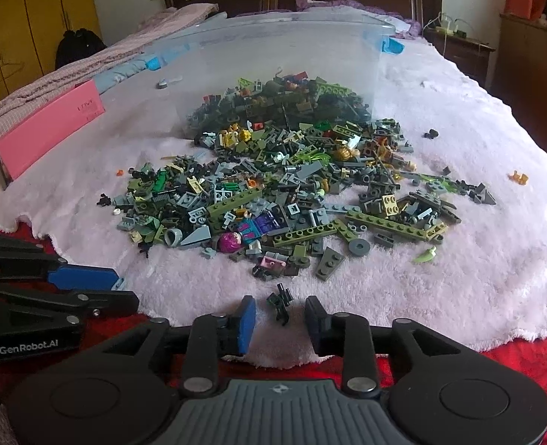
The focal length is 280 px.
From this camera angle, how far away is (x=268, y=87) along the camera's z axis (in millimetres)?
292

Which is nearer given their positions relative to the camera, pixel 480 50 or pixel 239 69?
pixel 239 69

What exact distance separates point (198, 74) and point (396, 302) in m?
0.30

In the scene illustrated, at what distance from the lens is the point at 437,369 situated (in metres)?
0.05

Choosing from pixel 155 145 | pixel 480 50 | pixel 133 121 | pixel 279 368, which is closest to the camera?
pixel 279 368

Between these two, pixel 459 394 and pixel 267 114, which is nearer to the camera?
pixel 459 394

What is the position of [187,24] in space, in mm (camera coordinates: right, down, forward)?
(-530, -1212, 1323)

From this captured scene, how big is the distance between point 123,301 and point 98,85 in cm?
110.5

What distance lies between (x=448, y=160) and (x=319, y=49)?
186 mm

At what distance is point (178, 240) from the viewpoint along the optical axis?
210 mm

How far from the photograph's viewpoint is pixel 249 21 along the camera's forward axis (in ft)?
1.19

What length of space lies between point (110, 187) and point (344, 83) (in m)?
0.30

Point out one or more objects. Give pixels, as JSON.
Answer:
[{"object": "clear plastic bin", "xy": [285, 46]}]

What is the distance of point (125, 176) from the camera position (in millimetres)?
303

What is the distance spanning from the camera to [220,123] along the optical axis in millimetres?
332

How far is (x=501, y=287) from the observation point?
0.15 metres

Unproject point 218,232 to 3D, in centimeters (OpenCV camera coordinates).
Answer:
(-4.3, 0.7, 21.4)

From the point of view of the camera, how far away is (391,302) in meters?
0.16
